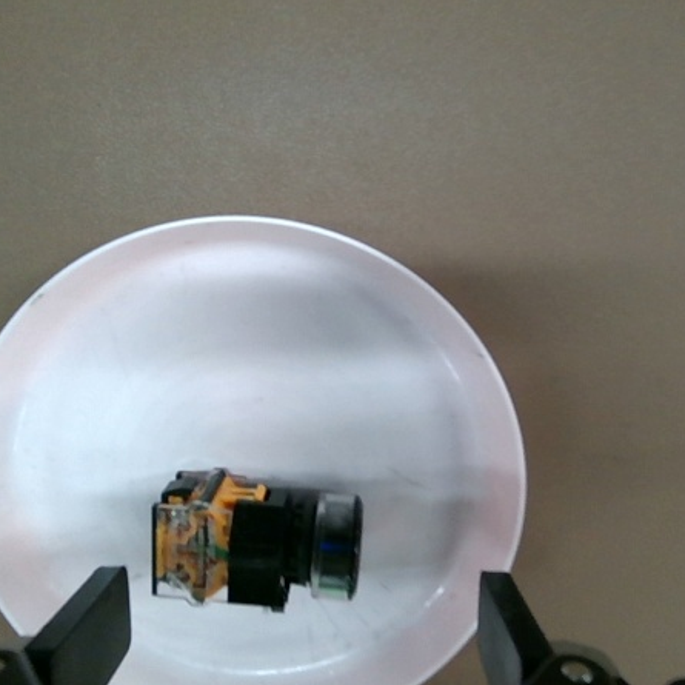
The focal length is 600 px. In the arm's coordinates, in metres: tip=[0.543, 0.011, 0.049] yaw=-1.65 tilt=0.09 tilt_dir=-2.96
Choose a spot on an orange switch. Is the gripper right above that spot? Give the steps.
Orange switch: at (250, 539)
Where the gripper would land: (311, 541)
Gap right in the image ≈ -0.019 m
Gap up in the image ≈ 0.002 m
Image right, in the arm's axes = (cos(yaw), sin(yaw)) = (cos(-1.65), sin(-1.65)) = (-0.079, -0.997)
Image up, in the arm's axes = (-sin(yaw), cos(yaw)) = (0.997, -0.079)
Move = gap right × image right + gap up × image up = -0.019 × (-0.079, -0.997) + 0.002 × (0.997, -0.079) = (0.003, 0.019) m
Goal = tip + move = (0.543, 0.011) + (0.003, 0.019) = (0.546, 0.030) m
Length of the move = √(0.003² + 0.019²) = 0.019 m
Lined up (within 0.02 m)? 0.019 < 0.02, so yes
